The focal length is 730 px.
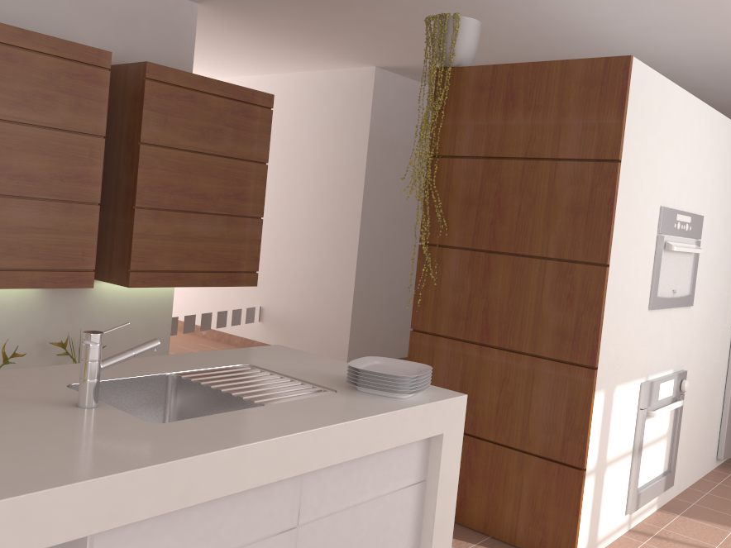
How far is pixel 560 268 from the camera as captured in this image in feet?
9.55

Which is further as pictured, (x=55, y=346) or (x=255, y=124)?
(x=255, y=124)

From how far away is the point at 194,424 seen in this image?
1636 millimetres

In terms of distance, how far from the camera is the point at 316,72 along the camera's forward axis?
6193 mm

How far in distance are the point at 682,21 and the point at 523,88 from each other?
1.43m

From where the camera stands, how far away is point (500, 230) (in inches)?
121

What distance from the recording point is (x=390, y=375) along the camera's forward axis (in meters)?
2.04

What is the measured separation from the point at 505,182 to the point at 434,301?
626 mm

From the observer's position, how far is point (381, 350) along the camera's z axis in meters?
6.27

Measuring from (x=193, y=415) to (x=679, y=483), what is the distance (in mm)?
2877

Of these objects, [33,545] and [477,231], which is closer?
[33,545]

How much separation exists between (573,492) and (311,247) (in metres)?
3.74

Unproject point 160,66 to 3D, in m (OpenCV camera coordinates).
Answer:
(-1.10, -1.11, 3.92)

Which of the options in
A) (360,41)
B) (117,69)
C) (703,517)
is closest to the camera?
(703,517)

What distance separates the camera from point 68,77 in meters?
3.55

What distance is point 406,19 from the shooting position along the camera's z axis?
4344 millimetres

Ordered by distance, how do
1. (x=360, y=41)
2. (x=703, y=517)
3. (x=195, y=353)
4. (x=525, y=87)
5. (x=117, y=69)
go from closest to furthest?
(x=195, y=353) → (x=525, y=87) → (x=703, y=517) → (x=117, y=69) → (x=360, y=41)

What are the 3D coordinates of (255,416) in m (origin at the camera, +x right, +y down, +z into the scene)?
(-0.26, 0.34, 1.74)

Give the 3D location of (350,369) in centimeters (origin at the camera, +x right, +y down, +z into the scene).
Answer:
(-4, 28, 213)

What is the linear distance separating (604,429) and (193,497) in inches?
78.6

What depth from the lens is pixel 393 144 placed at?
605cm

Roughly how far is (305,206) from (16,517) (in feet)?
17.0
